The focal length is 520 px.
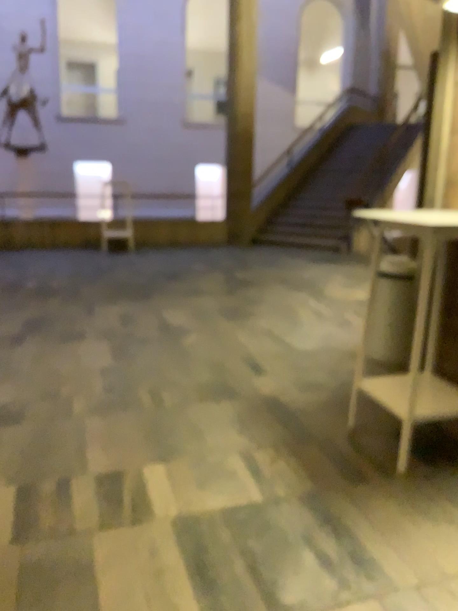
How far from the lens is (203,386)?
3.45m

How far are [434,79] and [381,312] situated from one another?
62.2 inches

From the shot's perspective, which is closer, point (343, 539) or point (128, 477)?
point (343, 539)

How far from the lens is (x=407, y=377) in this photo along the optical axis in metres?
2.60

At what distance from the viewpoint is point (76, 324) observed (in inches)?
184

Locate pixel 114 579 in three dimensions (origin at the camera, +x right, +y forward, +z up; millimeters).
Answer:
(-390, 1781, -965)

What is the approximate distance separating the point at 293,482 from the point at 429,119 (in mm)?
2098

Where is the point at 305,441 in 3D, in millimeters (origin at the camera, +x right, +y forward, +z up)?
(410, 2752, -757)

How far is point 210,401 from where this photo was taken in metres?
3.23

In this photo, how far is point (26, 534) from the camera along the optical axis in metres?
2.00

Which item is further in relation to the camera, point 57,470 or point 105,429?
point 105,429

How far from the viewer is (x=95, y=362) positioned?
3803mm

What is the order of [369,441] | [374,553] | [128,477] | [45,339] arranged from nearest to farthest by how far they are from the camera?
[374,553] → [128,477] → [369,441] → [45,339]

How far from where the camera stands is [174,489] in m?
2.31

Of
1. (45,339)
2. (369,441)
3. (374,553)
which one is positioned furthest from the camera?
(45,339)

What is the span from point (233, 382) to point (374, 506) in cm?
148

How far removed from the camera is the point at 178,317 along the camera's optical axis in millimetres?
4930

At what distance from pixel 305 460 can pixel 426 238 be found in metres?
1.21

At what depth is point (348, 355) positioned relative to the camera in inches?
162

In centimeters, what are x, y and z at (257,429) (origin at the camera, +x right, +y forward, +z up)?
(16, 288, -73)

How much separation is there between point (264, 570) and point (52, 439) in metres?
1.38

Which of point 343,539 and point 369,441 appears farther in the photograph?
point 369,441

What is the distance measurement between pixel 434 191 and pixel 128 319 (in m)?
2.92
